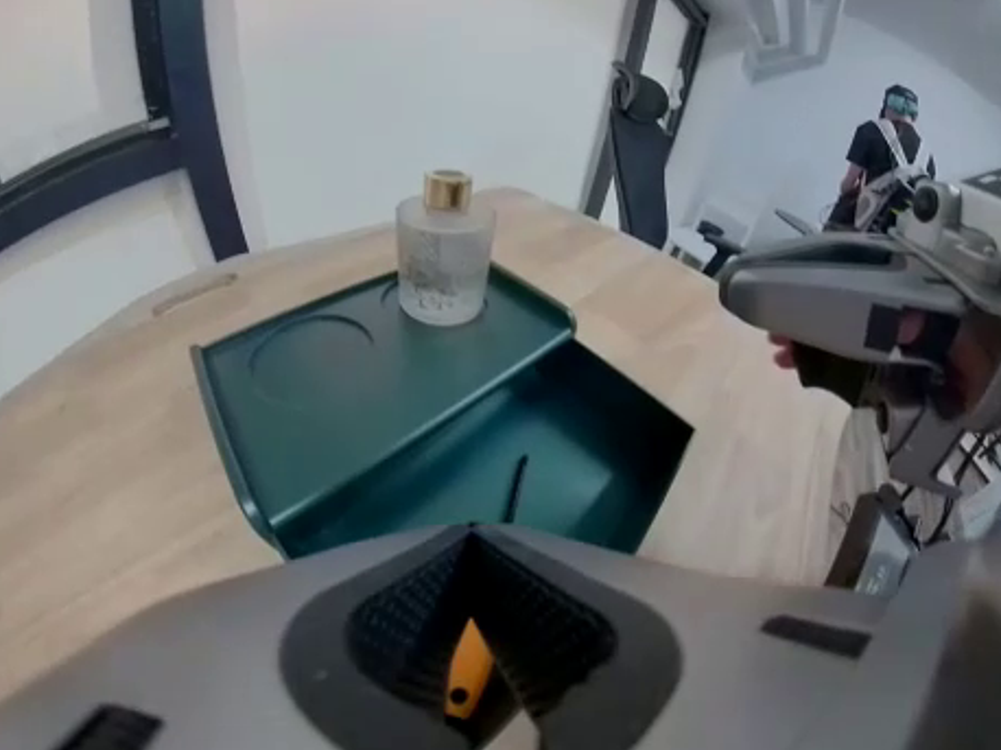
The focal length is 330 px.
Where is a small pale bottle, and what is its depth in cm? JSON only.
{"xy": [444, 237], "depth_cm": 18.8}
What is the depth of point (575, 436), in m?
0.247
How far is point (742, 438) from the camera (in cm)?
26.0
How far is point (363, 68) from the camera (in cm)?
58.9
